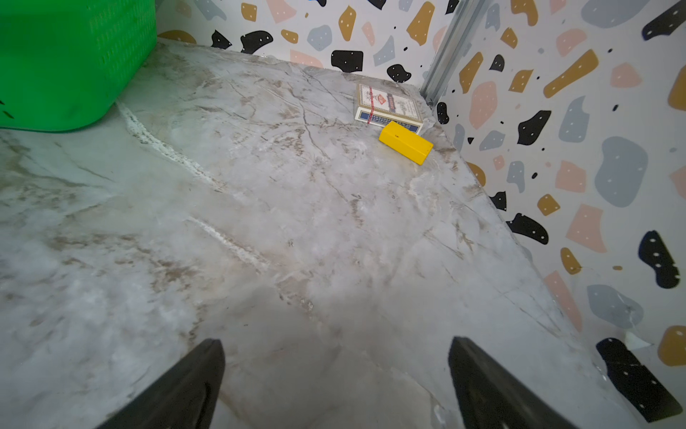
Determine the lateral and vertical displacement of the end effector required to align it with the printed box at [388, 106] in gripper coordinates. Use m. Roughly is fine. Right: 0.06 m / up: 0.06 m
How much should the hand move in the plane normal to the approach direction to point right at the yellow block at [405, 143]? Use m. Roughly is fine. Right: 0.07 m / up: 0.03 m
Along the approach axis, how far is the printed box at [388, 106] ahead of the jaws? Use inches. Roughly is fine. ~11 in
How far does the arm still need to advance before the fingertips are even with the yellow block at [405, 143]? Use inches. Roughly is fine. ~9 in
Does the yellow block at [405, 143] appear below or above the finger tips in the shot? Above
